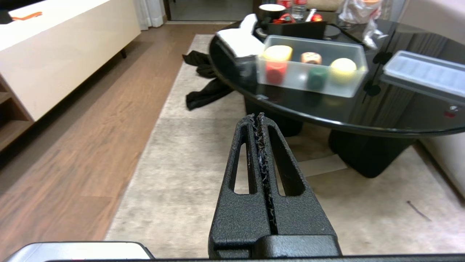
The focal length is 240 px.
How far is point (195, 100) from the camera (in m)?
1.280
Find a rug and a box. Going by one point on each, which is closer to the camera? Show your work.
Rug: at (164, 217), depth: about 80.0 cm
Box: at (294, 75), depth: about 59.1 cm
Compare the depths: 59.1 < 80.0
Answer: box
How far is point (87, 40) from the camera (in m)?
1.306
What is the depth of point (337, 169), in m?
0.954
